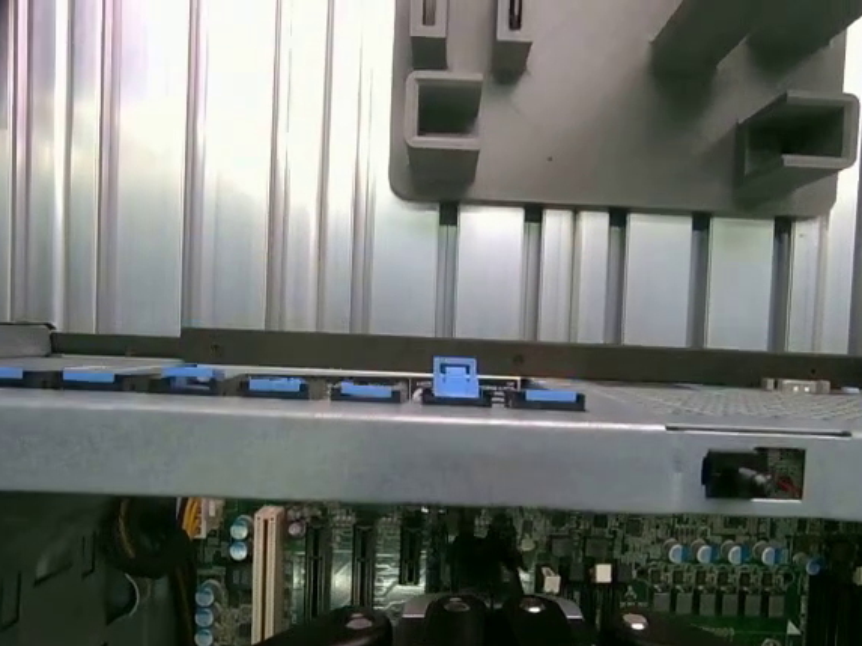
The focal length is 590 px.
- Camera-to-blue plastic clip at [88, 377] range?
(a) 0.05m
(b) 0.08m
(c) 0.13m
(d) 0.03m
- (c)
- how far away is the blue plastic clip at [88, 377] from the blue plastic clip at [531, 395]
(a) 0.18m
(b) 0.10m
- (b)
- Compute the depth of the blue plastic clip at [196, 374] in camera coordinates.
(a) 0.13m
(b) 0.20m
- (a)
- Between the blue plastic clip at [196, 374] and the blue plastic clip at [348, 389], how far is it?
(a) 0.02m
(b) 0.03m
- (b)
